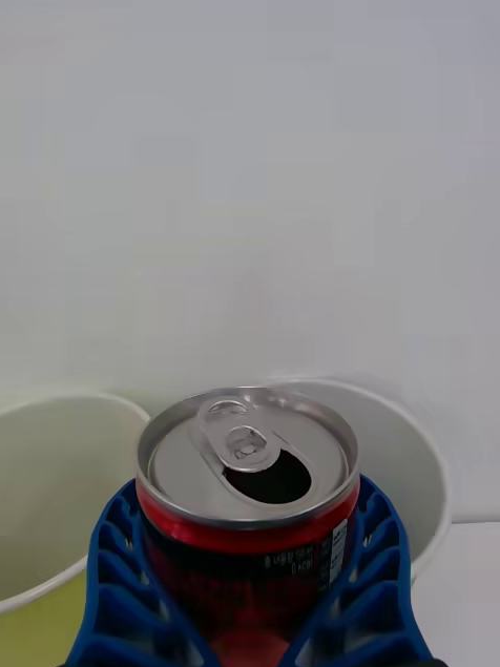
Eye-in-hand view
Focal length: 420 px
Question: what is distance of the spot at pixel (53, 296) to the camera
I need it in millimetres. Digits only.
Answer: 357

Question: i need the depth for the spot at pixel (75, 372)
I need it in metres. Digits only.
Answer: 0.397

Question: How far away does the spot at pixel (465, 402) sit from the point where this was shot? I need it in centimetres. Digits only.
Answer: 42.0

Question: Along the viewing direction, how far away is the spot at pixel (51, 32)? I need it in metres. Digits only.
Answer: 0.268

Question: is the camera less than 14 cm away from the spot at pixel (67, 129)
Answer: no

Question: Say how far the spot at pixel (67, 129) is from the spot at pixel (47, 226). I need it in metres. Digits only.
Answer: 0.076

